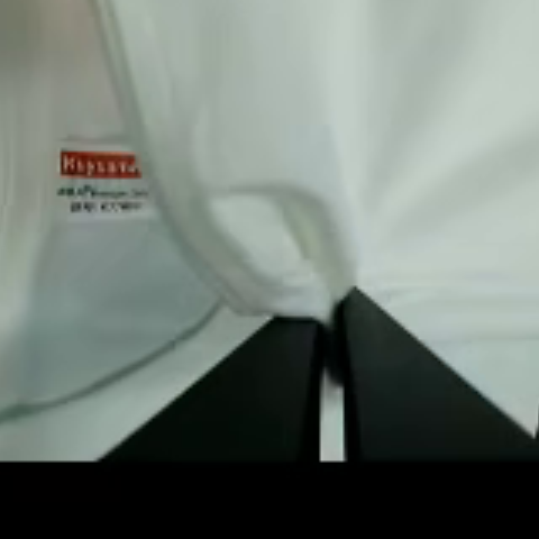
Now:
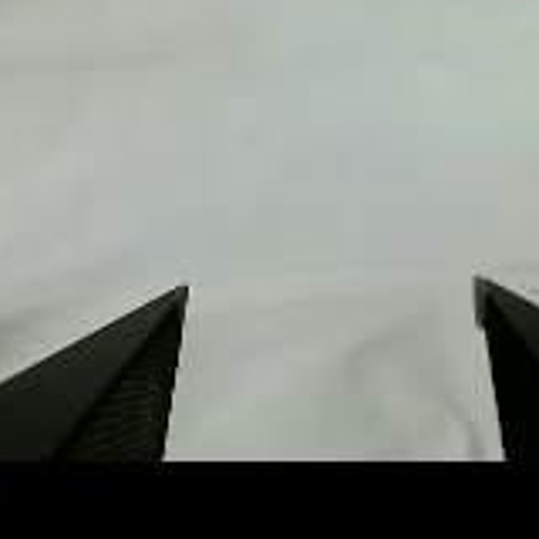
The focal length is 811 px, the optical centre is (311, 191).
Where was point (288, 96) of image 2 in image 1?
out of view
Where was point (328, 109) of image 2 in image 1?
out of view
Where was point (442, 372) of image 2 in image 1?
out of view
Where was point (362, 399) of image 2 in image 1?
out of view
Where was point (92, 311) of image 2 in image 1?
out of view
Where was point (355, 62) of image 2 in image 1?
out of view
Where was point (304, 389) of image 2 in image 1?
out of view
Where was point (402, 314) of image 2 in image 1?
out of view
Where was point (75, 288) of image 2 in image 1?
out of view
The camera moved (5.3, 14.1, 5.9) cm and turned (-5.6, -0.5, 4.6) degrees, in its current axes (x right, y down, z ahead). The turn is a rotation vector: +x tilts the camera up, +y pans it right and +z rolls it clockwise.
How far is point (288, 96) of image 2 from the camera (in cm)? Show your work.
Match in image 1: out of view, so can't triangulate
Depth: about 24.6 cm
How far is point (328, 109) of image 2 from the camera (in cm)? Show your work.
Match in image 1: out of view, so can't triangulate
Depth: about 25.3 cm
